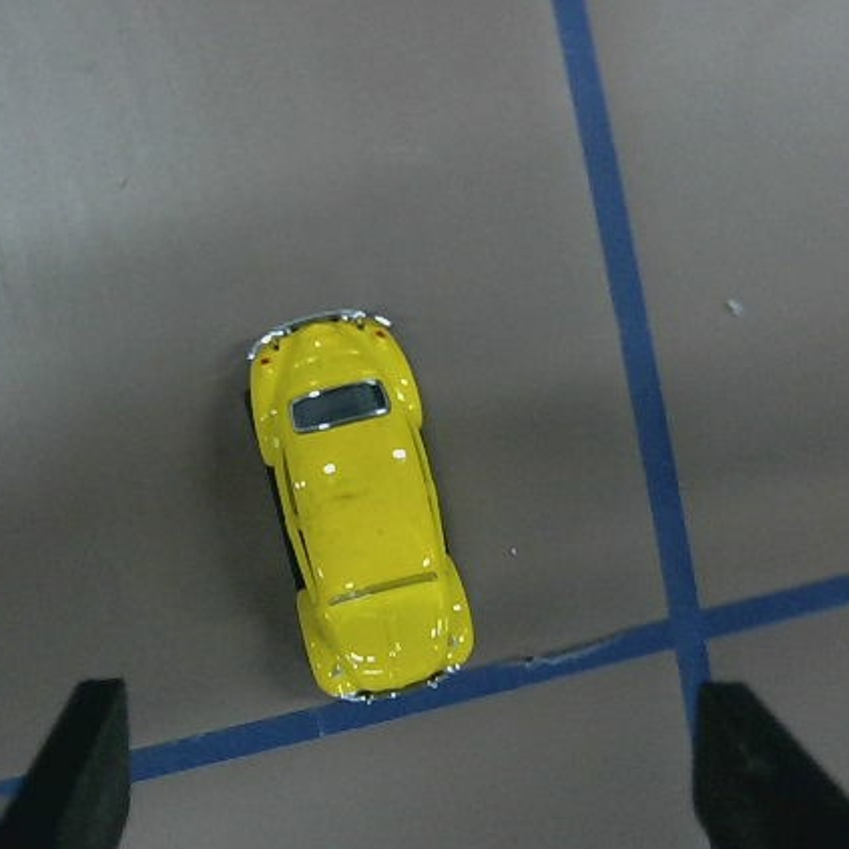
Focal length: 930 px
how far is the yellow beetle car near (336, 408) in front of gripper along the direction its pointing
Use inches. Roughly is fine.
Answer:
3 inches
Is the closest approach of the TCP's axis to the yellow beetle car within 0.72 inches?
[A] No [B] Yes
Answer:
[A] No
